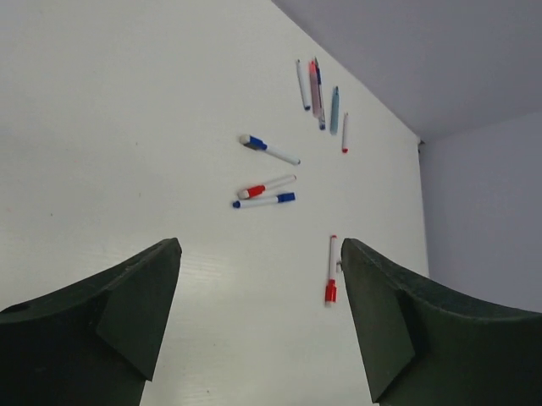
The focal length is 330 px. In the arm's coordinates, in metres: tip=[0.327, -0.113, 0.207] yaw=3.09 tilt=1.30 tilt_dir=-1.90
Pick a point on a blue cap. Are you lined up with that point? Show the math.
Blue cap: pixel (283, 198)
Where the gripper would land if lowered vertically: (105, 276)
Error right in the picture ≈ 0.211 m
Error up in the picture ≈ 0.116 m
Picture right, in the arm's axes = (cos(yaw), sin(yaw)) = (cos(3.09), sin(3.09)) = (-0.999, 0.052)
Picture up, in the arm's axes = (-sin(yaw), cos(yaw)) = (-0.052, -0.999)
Move = error right · picture right + error up · picture up = 0.211 · (-0.999, 0.052) + 0.116 · (-0.052, -0.999) = (-0.217, -0.105) m
New position = tip + move = (0.327, -0.113) + (-0.217, -0.105) = (0.110, -0.218) m
Length of the move = √((-0.217)² + (-0.105)²) = 0.241 m
Lined up (within 0.02 m)? 0.241 ≥ 0.02, so no
